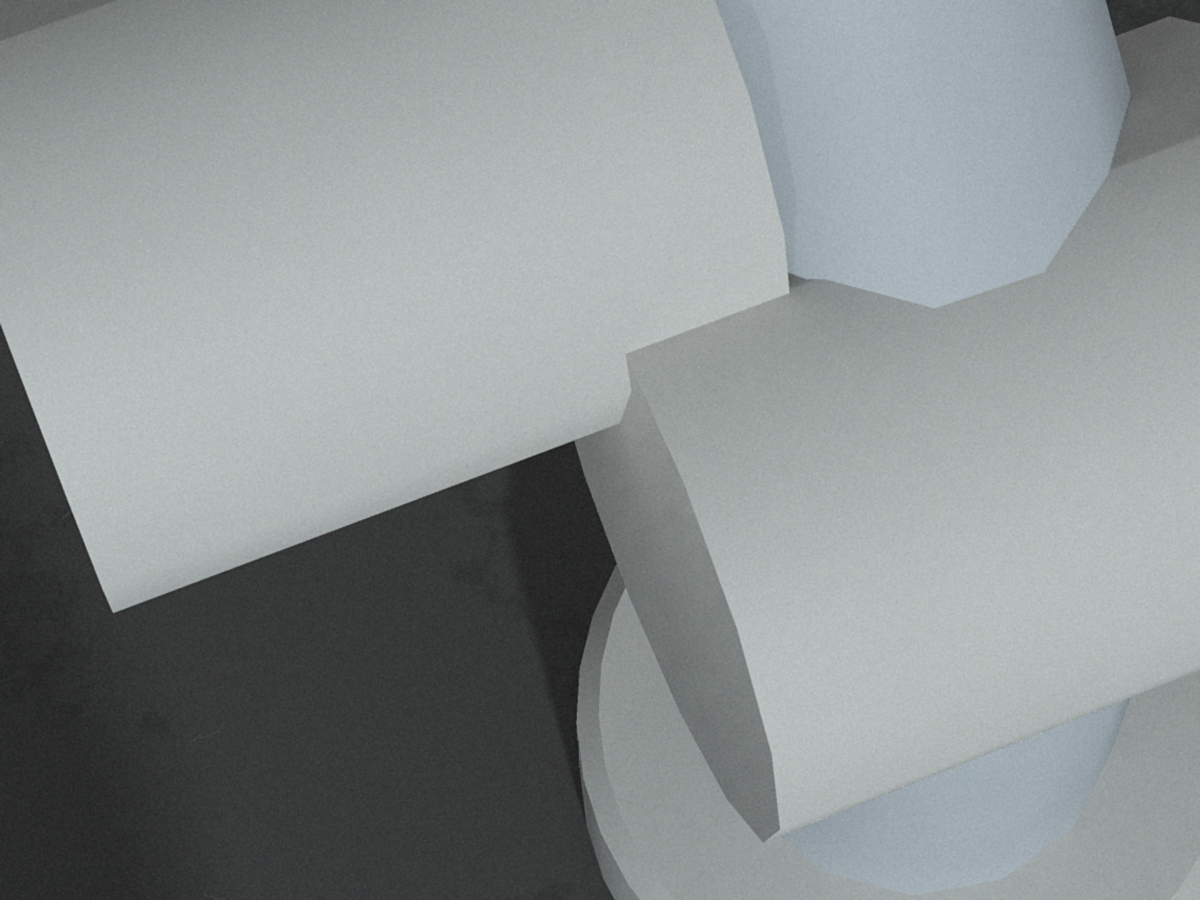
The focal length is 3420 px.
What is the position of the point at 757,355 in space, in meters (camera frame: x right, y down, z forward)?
(0.021, -0.013, 0.457)

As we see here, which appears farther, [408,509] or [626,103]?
[408,509]

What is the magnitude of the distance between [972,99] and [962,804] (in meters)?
0.143

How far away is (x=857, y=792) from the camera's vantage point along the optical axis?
0.477 metres

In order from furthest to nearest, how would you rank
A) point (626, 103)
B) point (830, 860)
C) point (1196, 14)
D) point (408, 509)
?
point (1196, 14) > point (408, 509) > point (830, 860) > point (626, 103)

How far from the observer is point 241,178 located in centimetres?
43.1

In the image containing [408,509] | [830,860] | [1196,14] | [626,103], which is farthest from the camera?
[1196,14]

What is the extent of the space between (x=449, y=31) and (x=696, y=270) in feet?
0.150

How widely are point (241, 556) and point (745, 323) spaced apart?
0.076 metres

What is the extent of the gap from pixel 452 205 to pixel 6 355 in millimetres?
264

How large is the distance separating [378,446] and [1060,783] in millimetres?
162

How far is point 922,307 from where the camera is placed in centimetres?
45.9

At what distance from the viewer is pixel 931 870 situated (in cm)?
58.2

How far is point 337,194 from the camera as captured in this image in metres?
0.433

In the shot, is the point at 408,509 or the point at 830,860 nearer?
the point at 830,860

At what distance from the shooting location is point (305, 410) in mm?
441

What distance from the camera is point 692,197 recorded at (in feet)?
1.457

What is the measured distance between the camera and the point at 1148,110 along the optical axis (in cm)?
47.5

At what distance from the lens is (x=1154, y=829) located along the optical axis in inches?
23.55

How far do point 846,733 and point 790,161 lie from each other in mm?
78

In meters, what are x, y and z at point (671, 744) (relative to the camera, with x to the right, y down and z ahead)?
(0.013, 0.052, 0.606)

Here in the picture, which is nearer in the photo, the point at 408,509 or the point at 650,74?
the point at 650,74

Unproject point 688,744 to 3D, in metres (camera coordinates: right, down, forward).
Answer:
(0.016, 0.052, 0.606)
